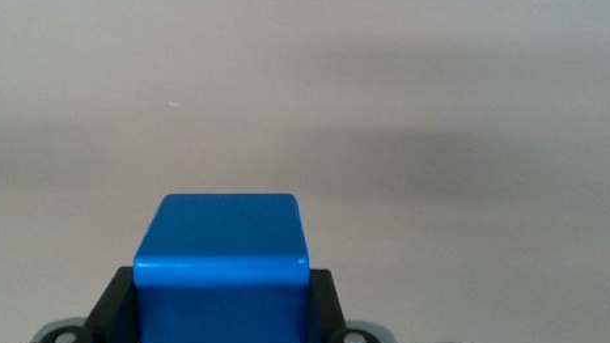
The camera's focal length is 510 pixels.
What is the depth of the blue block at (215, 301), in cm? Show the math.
Actual span: about 4.7 cm
Edge pixels: (138, 301), (308, 301)
Span in the image = 308 - 138 = 170 px
Depth = focal length * actual span / span in the image = 510 * 4.7 / 170 = 14.1 cm
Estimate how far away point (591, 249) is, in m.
0.459
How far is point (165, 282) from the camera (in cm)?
13.8
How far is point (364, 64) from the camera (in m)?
0.413
